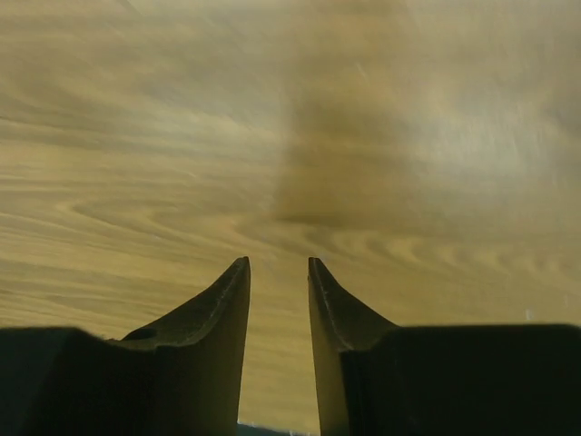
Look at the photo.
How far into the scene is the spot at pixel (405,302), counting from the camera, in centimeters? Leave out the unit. 18.8
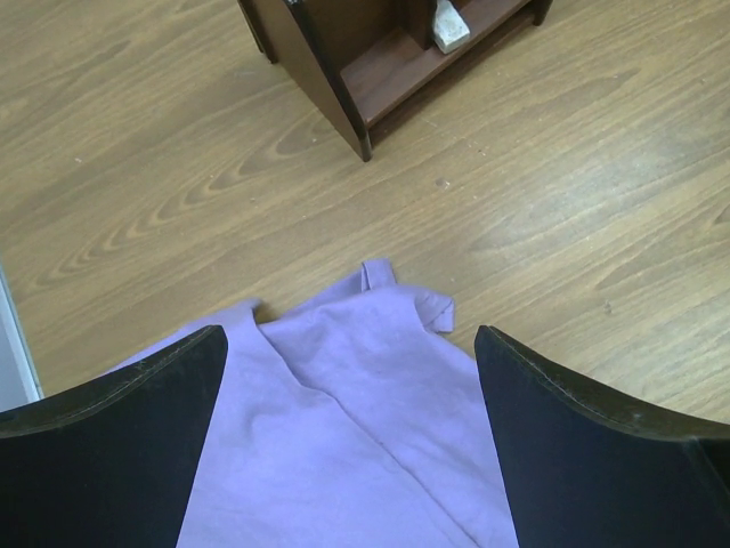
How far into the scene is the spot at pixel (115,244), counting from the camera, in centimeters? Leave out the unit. 36.9
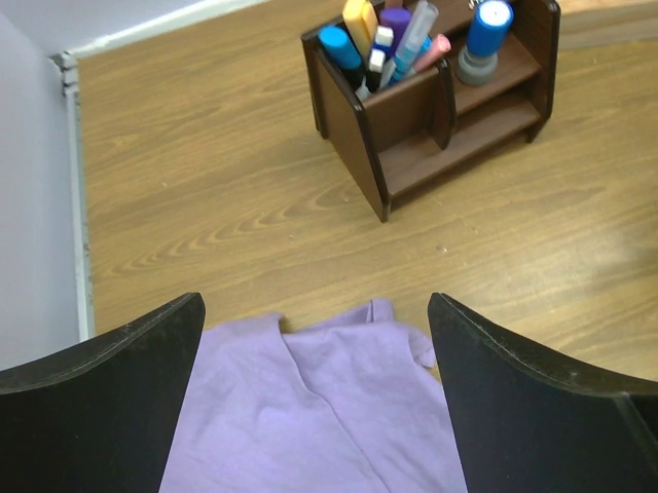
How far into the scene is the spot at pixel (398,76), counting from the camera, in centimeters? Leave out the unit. 31.7
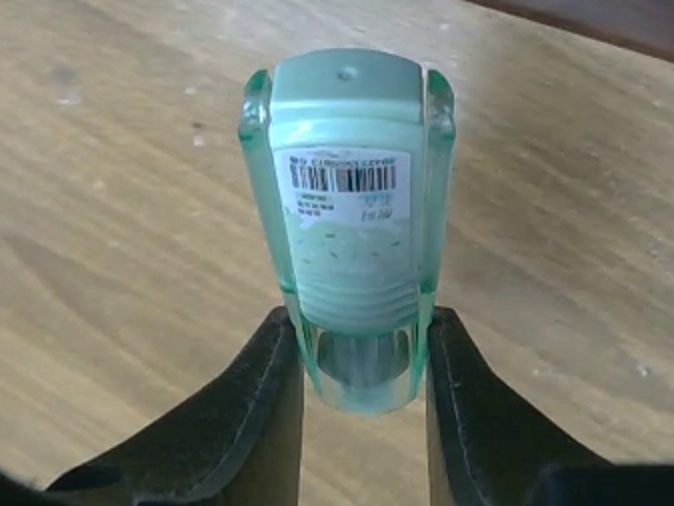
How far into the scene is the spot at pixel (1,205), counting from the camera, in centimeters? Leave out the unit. 23.2
